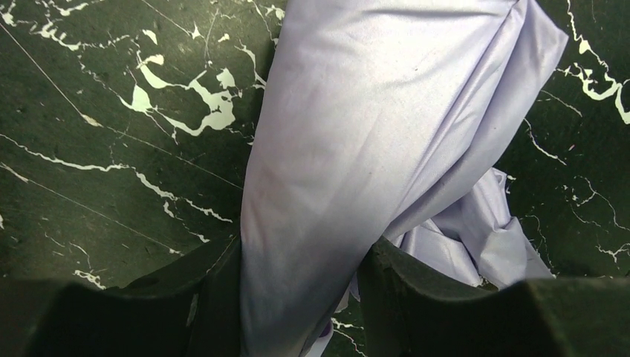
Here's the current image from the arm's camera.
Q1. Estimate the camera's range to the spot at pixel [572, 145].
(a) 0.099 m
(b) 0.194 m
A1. (b)

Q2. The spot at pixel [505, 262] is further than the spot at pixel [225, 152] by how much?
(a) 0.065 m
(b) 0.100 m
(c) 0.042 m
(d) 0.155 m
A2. (c)

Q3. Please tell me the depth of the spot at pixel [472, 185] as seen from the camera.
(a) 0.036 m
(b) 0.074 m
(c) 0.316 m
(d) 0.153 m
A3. (d)

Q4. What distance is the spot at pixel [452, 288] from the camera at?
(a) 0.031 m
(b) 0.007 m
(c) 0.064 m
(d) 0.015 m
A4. (c)

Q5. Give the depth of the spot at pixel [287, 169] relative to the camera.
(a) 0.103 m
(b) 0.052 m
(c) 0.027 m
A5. (a)

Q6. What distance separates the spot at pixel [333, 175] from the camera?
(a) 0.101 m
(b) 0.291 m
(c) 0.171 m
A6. (a)

